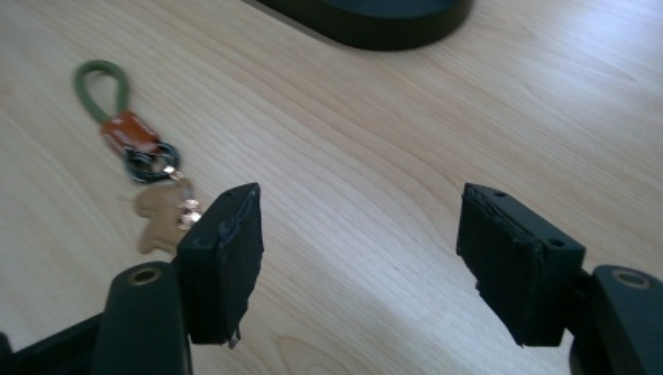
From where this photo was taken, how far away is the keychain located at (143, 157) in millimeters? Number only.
208

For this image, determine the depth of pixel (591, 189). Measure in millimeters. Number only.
201

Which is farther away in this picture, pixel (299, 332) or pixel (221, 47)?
pixel (221, 47)

